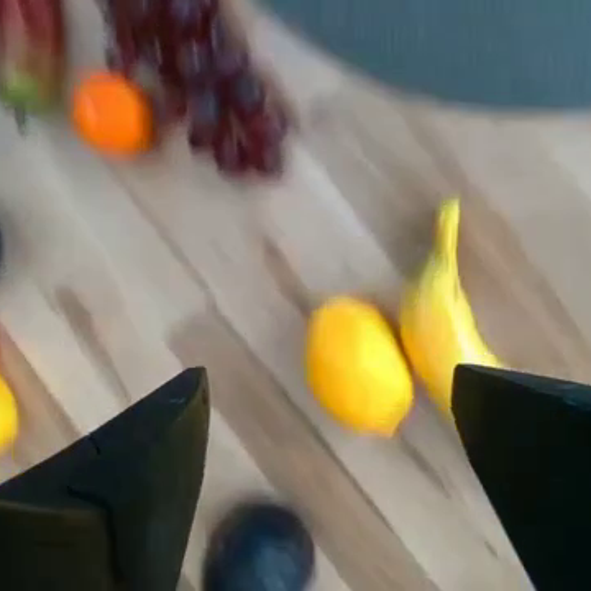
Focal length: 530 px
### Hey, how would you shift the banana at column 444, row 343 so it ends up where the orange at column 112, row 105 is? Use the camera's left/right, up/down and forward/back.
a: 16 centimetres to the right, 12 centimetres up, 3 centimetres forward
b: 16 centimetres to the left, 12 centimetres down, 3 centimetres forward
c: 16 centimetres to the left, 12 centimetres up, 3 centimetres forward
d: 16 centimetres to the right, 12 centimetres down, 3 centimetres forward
c

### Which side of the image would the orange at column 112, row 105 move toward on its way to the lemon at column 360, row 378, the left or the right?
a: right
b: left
a

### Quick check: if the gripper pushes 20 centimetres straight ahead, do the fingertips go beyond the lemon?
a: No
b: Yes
b

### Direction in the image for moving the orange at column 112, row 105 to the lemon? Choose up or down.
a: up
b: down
b

